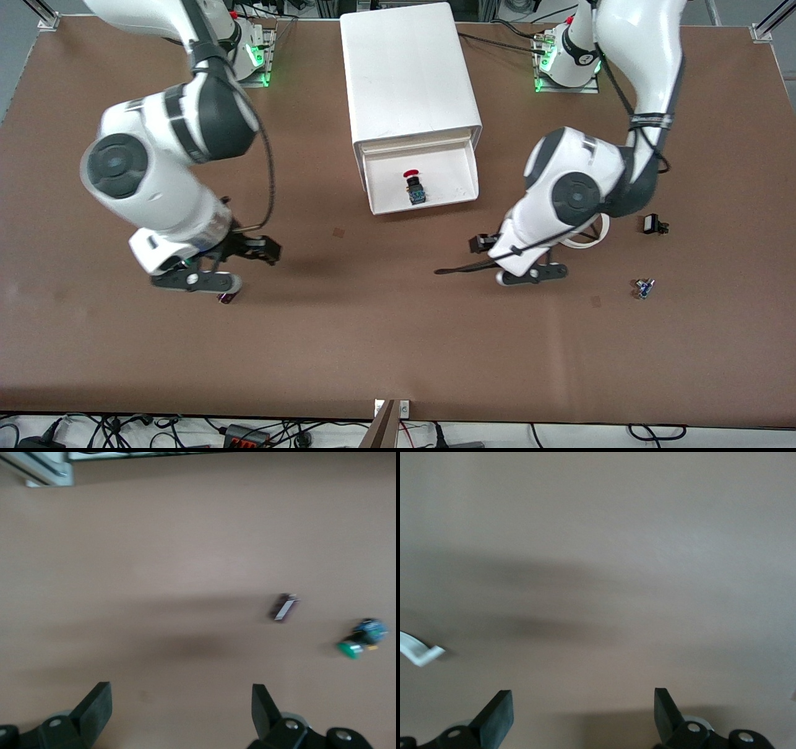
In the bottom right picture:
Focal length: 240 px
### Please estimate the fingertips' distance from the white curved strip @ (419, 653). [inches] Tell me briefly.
11.2 inches from the fingertips.

